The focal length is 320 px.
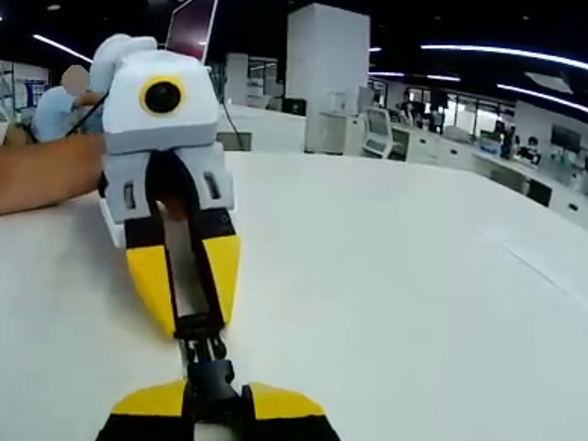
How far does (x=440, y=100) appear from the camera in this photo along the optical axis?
16.199ft

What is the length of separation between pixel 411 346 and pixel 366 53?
525.6cm

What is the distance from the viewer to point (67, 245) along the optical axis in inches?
8.46

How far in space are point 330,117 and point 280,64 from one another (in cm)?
201.4

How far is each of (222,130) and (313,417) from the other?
2.029m

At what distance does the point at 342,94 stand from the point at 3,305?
4.579 meters

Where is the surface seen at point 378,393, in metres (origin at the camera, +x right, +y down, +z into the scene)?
(0.045, 0.079, 0.132)

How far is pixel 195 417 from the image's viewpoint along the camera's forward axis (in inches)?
3.93

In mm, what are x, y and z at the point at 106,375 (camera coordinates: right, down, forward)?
(-82, 71, 113)

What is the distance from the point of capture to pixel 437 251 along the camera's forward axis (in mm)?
296

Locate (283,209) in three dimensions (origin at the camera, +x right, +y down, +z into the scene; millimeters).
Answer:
(-11, -12, 351)

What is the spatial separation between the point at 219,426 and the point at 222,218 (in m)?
0.117

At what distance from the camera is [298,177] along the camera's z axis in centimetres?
49.0

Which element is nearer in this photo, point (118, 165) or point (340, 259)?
point (118, 165)

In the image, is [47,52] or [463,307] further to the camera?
[47,52]

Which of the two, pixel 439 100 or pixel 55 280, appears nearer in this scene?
pixel 55 280

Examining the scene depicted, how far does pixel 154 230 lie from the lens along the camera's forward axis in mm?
161

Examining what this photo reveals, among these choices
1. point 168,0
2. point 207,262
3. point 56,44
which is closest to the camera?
point 207,262

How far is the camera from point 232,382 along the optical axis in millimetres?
127

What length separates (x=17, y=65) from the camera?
12.383 feet

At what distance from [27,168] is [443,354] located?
39.7cm

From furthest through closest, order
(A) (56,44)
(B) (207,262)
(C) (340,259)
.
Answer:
1. (A) (56,44)
2. (C) (340,259)
3. (B) (207,262)

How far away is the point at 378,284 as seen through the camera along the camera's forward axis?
0.225 metres
